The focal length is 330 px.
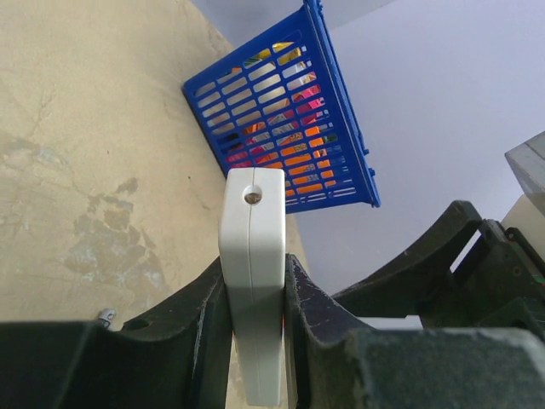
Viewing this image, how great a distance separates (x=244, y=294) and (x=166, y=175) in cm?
29.5

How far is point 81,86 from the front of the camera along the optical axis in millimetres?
292

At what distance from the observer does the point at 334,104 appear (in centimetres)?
41.0

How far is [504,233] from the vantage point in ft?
0.623

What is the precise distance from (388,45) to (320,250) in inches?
20.74

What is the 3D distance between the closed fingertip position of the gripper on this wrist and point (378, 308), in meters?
0.130

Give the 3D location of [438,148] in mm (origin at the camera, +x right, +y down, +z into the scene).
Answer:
(367, -134, 755)

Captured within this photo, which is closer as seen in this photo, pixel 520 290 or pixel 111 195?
pixel 520 290

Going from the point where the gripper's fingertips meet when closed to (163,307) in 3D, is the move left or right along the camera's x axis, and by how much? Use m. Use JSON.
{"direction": "left", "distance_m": 0.022}

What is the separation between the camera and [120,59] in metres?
0.355

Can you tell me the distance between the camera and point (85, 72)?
0.993 ft

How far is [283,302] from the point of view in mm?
111

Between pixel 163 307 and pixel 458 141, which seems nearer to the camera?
pixel 163 307

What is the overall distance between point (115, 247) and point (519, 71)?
0.850m

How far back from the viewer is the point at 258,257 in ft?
0.321

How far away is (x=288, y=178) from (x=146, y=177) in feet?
0.685

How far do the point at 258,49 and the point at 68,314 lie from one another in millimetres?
347

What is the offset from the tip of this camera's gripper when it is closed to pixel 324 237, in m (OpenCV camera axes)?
(0.126, 0.051, 0.685)

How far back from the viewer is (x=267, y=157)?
1.585 feet

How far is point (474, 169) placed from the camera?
2.396 feet

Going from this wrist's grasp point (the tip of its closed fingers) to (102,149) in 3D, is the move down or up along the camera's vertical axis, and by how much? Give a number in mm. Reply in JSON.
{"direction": "up", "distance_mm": 76}

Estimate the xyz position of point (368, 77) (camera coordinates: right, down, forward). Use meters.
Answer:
(0.221, -0.316, 0.810)

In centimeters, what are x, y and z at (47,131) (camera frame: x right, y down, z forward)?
(-17.4, -5.7, 24.8)

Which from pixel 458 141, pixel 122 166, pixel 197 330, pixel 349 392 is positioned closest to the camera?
pixel 349 392

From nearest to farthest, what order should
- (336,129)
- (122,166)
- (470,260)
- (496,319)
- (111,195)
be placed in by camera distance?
(496,319)
(470,260)
(111,195)
(122,166)
(336,129)

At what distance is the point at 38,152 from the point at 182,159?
18.7cm

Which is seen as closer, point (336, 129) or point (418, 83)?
point (336, 129)
